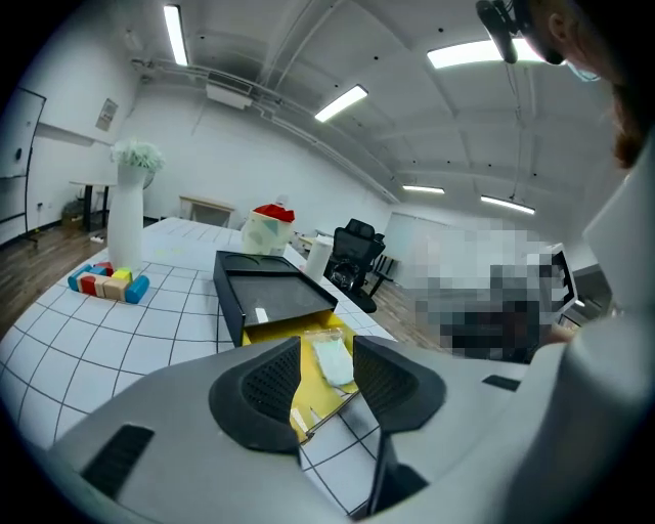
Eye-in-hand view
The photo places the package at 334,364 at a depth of 234 mm.
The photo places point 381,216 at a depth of 5530 mm.
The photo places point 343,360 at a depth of 248 mm.
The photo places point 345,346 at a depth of 291 mm.
